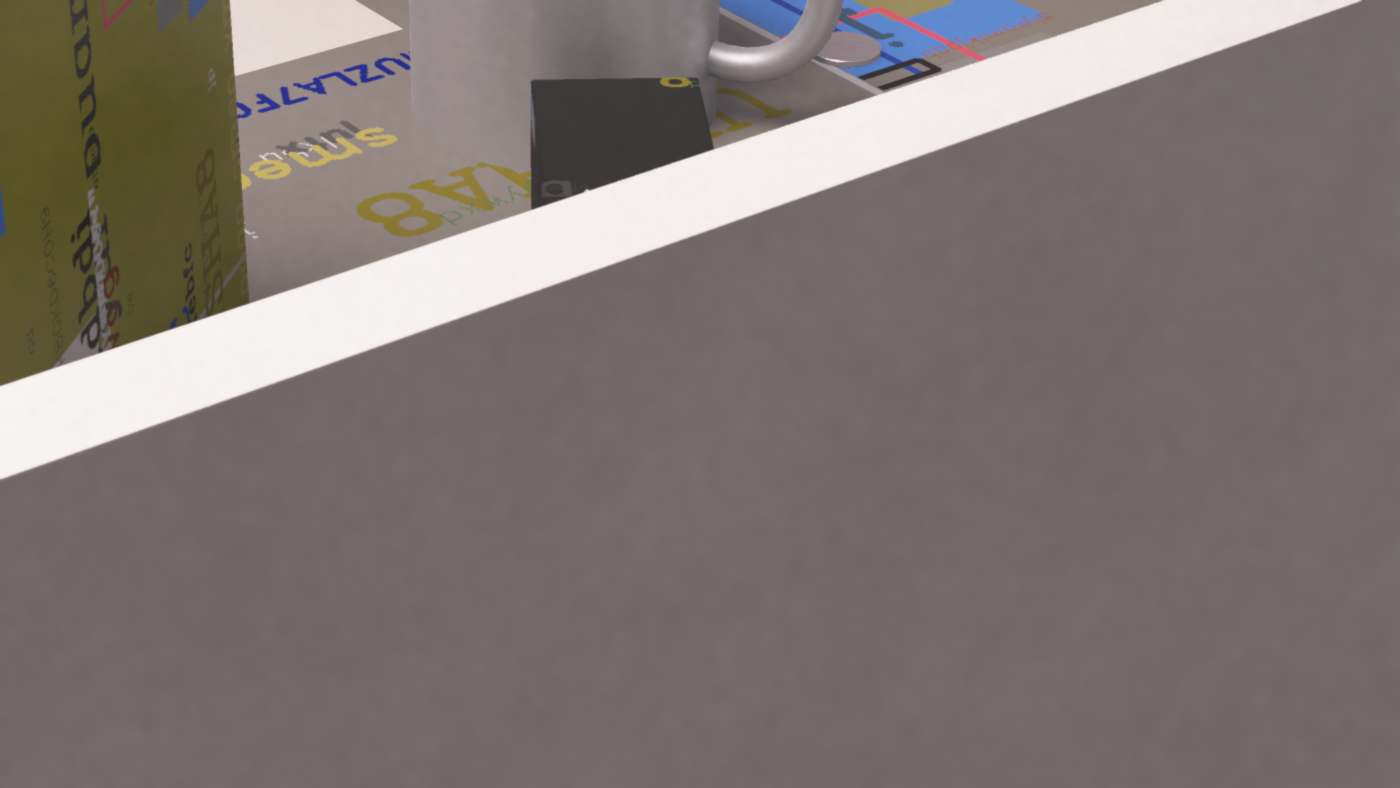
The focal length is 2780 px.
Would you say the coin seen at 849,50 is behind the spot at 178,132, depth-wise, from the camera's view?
yep
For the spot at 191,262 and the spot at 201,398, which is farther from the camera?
spot at 191,262
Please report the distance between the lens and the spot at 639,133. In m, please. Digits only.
0.710
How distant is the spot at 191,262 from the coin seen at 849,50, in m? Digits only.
0.290
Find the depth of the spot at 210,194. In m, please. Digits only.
0.621
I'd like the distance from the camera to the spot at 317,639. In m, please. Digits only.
0.391
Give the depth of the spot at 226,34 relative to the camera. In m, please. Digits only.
0.618
